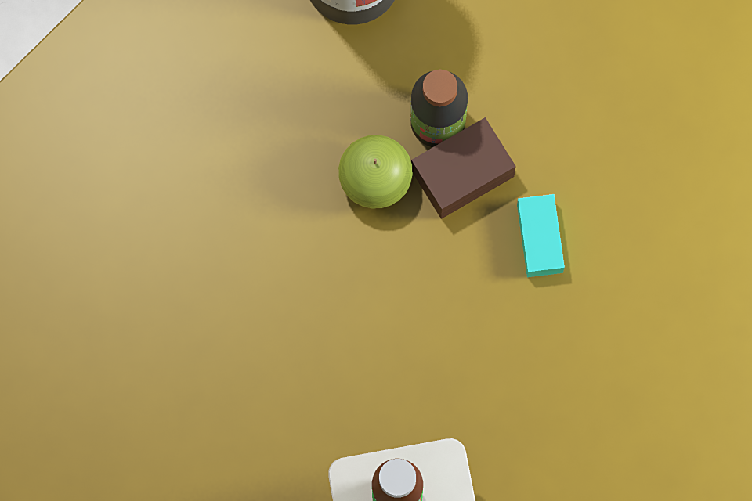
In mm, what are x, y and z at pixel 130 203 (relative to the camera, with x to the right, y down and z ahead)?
(-221, -43, 2556)

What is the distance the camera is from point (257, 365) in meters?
2.522

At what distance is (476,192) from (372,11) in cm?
19.2

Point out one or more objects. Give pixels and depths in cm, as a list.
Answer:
- block [463, 167]: 252.3 cm

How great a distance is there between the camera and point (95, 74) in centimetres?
258.4

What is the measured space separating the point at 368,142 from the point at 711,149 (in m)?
0.315

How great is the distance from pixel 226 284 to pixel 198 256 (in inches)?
1.43

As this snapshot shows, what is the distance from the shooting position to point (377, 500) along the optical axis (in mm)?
2337

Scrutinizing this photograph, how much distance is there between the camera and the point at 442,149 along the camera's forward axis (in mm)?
2527

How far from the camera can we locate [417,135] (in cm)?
255.5

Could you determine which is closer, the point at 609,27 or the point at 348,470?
the point at 348,470

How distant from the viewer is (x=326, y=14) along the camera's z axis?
2.586 m

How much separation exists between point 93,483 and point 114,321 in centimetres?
14.7

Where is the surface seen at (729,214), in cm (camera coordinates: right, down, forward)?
(31.8, -3.2, 255.1)

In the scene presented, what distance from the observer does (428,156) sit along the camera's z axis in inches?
99.44

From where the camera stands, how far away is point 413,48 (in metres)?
2.588
